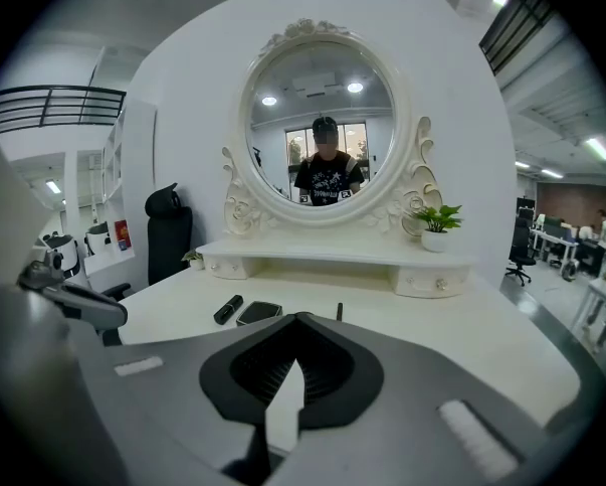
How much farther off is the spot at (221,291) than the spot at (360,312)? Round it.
approx. 4 inches
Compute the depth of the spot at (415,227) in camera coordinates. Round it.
approx. 13 inches
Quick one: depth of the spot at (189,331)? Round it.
approx. 9 inches
